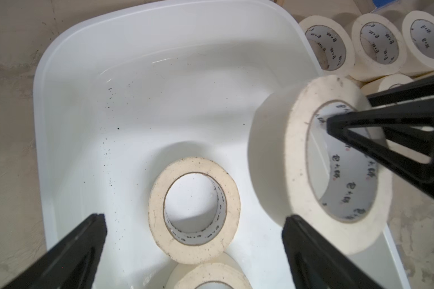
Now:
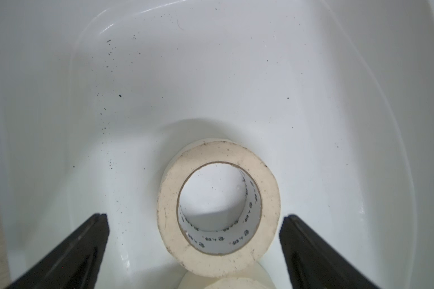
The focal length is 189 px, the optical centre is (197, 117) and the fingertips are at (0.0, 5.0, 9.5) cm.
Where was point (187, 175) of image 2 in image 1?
[170, 183]
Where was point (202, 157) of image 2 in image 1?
[180, 169]
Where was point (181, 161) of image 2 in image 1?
[165, 173]
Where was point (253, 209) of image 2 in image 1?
[222, 209]
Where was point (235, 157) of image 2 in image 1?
[205, 168]
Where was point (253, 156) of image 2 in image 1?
[218, 166]
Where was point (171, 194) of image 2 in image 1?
[158, 199]
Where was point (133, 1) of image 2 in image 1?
[128, 61]
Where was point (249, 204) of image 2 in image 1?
[219, 207]
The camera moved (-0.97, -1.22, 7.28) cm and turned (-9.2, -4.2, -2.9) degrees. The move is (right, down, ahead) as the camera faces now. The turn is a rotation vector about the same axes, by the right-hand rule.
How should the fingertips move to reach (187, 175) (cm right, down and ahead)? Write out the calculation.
Same point in image 1: (170, 183)
Lens distortion: small
Corrected for the turn = (170, 183) rotated by (9.2, 4.2, 2.9) degrees = (182, 149)
Disparity in y = 149 - 175 = -26 px
Pixels from centre = 149 - 117 = 32 px
Depth = (focal length * move down - pixels from centre * move ahead) / disparity = (189 * (-1.22) - 32 * 7.28) / (-26) = (-230.58 - 232.96) / (-26) = -463.54 / (-26) = 17.8 cm
Right of the camera ≈ -0.9 cm
Down from the camera ≈ 5.1 cm
Offset = (right, down, depth) - fingertips = (-0.9, 5.1, 17.8) - (0.0, 5.0, 9.5) = (-0.9, 0.1, 8.3) cm
Is that point where the fingertips would close? no
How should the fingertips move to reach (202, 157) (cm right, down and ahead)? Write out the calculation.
Same point in image 1: (180, 169)
Lens distortion: small, but non-square pixels can throw off triangulation
Depth ≈ 17.4 cm
Right of the camera ≈ 0.5 cm
Down from the camera ≈ 3.4 cm
Offset = (right, down, depth) - fingertips = (0.5, 3.4, 17.4) - (0.0, 5.0, 9.5) = (0.5, -1.6, 7.9) cm
Is that point where the fingertips would close? no
